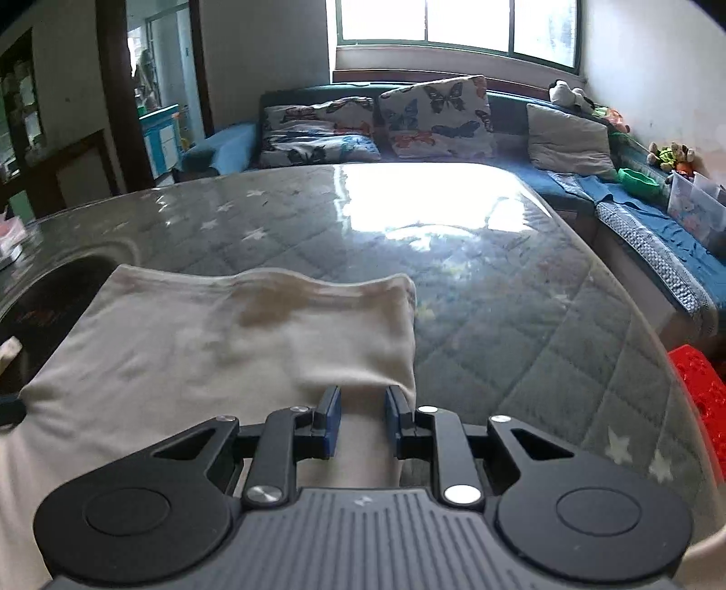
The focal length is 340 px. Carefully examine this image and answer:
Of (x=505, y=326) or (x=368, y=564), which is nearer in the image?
(x=368, y=564)

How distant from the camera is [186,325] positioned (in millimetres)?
218

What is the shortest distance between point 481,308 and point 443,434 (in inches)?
6.55

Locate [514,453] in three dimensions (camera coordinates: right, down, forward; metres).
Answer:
(0.035, 0.032, 0.068)

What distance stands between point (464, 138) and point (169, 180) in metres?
2.65

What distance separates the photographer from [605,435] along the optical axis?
14.8 centimetres

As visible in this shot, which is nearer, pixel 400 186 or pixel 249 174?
pixel 400 186

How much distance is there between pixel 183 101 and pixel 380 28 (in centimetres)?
274.2

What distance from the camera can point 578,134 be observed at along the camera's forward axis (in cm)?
150.3

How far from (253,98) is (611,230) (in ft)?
6.86

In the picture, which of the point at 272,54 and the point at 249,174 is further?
the point at 272,54

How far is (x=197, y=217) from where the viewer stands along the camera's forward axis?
369 millimetres

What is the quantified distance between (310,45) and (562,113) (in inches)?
61.10

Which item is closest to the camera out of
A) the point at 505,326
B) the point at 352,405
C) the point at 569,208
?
the point at 352,405

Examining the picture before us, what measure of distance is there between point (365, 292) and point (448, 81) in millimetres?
1824

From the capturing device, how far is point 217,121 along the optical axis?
1753mm

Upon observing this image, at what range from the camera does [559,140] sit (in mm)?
1550

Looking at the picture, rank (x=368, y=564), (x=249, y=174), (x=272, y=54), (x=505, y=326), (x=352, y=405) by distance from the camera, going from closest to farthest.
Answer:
(x=368, y=564) → (x=352, y=405) → (x=505, y=326) → (x=249, y=174) → (x=272, y=54)

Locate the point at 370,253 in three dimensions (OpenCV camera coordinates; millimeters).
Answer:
(5, -53, 287)

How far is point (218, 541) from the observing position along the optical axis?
0.139 ft

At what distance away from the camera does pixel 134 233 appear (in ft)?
1.17

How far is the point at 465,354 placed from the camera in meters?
0.20

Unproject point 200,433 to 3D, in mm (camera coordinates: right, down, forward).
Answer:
(-44, 32, 80)
